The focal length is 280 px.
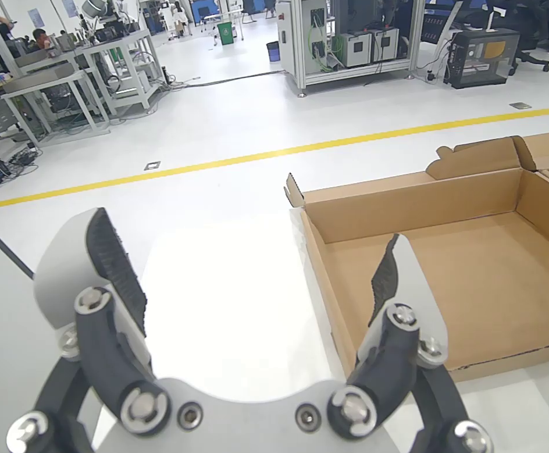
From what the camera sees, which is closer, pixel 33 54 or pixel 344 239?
pixel 344 239

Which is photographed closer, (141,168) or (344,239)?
(344,239)

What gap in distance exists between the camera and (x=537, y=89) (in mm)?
2382

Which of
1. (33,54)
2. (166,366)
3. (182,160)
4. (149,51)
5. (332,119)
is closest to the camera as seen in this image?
(166,366)

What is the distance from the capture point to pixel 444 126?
206.7cm

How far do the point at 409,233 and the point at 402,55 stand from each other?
3.26m

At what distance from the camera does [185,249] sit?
44.0cm

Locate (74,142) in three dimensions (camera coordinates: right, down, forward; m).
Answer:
(-2.215, -0.936, 2.832)

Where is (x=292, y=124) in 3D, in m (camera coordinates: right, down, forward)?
(0.153, -0.879, 2.396)

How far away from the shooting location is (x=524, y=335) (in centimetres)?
28.2

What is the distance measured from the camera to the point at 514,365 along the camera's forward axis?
0.813 feet

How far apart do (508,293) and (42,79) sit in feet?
13.39

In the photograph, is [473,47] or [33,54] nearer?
[473,47]

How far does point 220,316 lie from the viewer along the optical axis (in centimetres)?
34.9

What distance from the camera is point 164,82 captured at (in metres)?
3.78

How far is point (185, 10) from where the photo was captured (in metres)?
5.72

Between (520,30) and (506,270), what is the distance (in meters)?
3.81

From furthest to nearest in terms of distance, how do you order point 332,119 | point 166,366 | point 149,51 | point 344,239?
point 149,51 > point 332,119 > point 344,239 > point 166,366

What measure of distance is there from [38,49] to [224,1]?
13.171 feet

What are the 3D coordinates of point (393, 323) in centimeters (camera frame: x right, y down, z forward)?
(3.3, 2.7, 7.9)

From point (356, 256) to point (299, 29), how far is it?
9.283 ft

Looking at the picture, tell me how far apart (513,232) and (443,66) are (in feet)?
10.28

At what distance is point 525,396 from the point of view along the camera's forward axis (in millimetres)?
243
